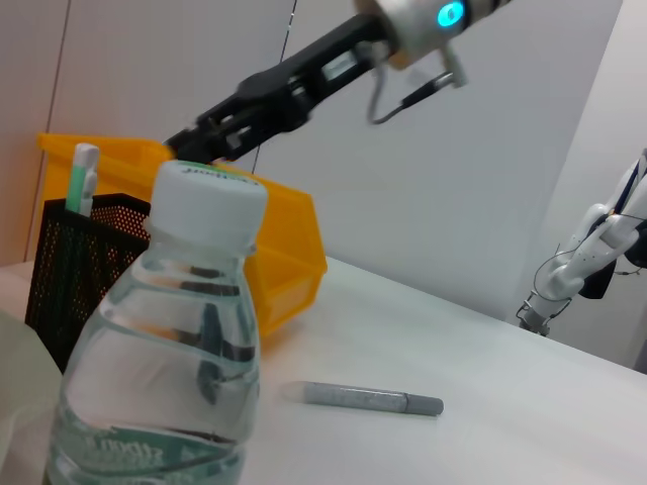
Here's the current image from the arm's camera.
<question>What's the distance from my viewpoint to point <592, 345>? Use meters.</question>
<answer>I'd estimate 2.310 m.</answer>
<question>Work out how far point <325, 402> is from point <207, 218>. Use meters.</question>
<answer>Straight line: 0.313 m.</answer>
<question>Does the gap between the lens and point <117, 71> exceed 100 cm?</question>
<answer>No</answer>
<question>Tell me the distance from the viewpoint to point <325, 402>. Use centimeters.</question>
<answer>Its depth is about 44.6 cm.</answer>
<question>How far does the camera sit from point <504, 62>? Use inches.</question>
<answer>It's about 29.8 in away.</answer>
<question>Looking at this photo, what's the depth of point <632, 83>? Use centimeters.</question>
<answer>I'd say 215.1 cm.</answer>
